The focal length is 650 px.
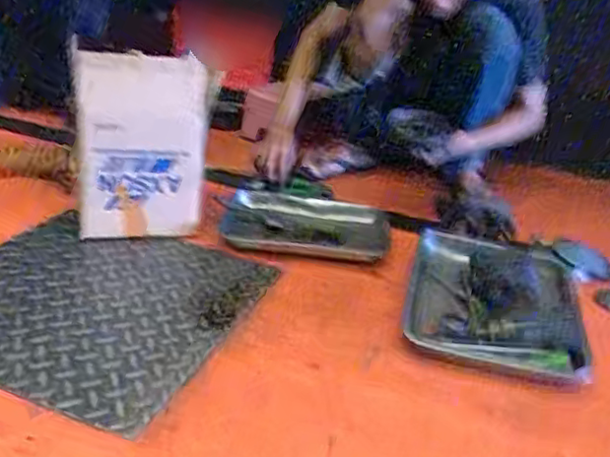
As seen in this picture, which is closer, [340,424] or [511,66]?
[340,424]

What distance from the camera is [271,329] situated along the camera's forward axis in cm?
111.1

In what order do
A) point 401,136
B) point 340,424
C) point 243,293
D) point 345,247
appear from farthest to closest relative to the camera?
1. point 401,136
2. point 345,247
3. point 243,293
4. point 340,424

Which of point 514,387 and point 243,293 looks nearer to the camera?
point 514,387

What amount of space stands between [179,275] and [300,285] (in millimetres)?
227

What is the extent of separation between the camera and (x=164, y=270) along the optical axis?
4.026ft

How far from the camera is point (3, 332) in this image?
3.366 ft

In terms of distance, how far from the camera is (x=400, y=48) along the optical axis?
1.438m

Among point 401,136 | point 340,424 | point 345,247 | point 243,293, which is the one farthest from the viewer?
point 401,136

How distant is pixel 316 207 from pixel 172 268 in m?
0.424

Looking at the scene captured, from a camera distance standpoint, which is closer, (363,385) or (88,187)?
(363,385)

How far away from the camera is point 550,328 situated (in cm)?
104.7

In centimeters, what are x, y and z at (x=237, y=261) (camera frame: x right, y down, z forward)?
(-13.3, 6.5, 128.7)

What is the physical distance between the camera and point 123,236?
1294 mm

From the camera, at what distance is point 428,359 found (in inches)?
40.91

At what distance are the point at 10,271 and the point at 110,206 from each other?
216mm

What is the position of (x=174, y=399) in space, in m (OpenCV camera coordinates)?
(-0.181, 0.239, 0.906)

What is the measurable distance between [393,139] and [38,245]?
88.0 cm

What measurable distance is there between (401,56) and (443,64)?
11.2 centimetres

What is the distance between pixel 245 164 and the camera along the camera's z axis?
1897 millimetres

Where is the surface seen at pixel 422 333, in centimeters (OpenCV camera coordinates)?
(19.6, 17.6, 108.7)

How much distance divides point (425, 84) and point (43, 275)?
90.5 cm

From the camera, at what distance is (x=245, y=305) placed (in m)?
1.153
